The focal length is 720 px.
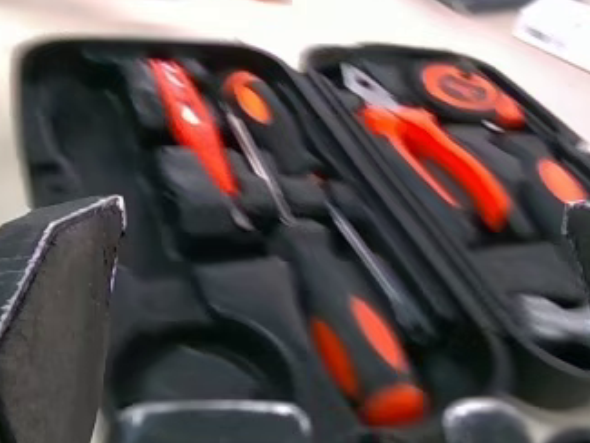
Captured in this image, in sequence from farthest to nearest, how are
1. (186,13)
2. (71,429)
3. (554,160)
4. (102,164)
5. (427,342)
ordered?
1. (186,13)
2. (554,160)
3. (102,164)
4. (427,342)
5. (71,429)

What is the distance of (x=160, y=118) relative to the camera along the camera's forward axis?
33.5 centimetres

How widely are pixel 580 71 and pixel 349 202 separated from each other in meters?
0.36

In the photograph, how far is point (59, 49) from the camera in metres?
0.34

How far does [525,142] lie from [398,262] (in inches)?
5.65

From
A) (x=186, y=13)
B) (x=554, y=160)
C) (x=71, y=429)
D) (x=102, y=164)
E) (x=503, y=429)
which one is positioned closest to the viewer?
(x=503, y=429)

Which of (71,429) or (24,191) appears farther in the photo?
(24,191)

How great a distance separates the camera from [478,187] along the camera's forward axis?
0.34 m

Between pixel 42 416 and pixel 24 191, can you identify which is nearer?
pixel 42 416

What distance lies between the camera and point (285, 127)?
1.140ft

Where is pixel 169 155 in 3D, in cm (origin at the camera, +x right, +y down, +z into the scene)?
(-5.3, -2.9, 30.7)

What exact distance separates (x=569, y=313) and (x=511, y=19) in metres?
0.44

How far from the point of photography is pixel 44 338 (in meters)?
0.07

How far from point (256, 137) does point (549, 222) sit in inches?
5.55

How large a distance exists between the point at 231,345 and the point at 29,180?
103 millimetres

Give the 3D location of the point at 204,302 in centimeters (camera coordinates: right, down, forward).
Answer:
(-3.1, 2.8, 25.0)

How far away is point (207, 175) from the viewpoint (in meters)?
0.30

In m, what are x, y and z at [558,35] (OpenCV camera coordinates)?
(0.222, -0.157, 0.596)

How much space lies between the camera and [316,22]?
53.0 cm

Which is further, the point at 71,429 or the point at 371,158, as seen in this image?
the point at 371,158

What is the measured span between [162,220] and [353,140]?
0.349 ft

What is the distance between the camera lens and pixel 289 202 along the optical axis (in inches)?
11.97

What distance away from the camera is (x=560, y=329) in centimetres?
27.5
